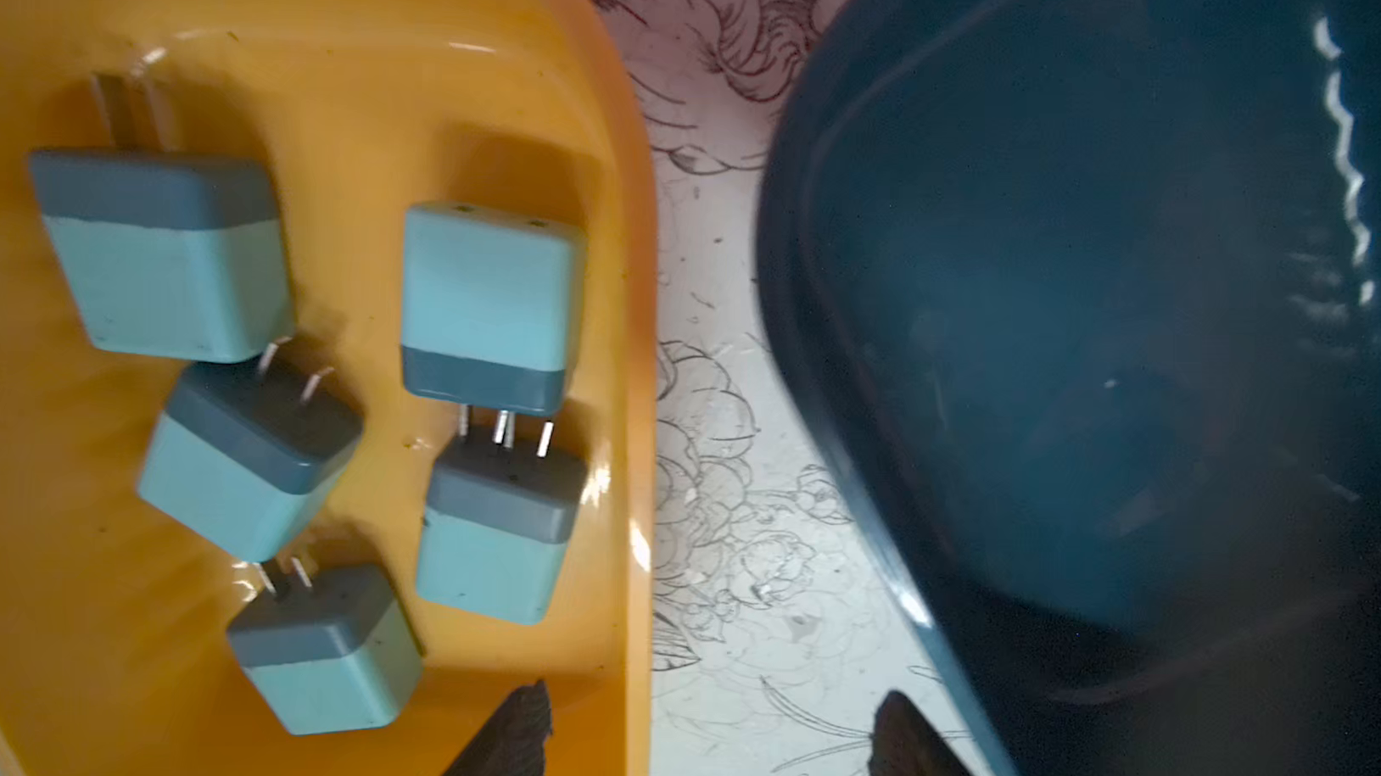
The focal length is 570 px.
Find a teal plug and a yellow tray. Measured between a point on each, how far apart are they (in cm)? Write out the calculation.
Teal plug: at (325, 644), depth ≈ 17.7 cm
Yellow tray: at (381, 43), depth ≈ 14.4 cm
Difference across the image ≈ 16.0 cm
Depth difference = 17.7 − 14.4 = 3.3 cm
Distance = √(difference across the image² + depth difference²) = √(16.0² + 3.3²) = 16.3 cm
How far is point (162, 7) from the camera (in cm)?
14.0
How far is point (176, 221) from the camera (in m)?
0.133
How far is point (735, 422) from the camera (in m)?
0.181
